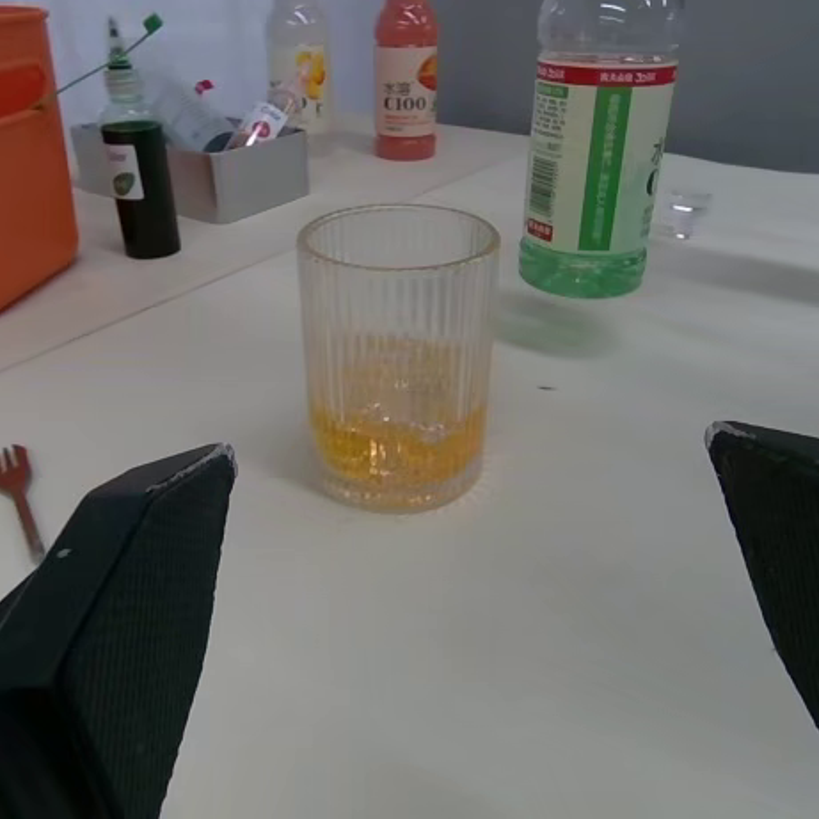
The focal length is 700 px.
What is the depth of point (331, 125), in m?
0.717
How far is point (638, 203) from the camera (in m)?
0.325
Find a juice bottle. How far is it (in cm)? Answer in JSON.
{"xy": [405, 23], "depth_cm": 66.1}
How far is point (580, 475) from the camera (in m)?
0.271
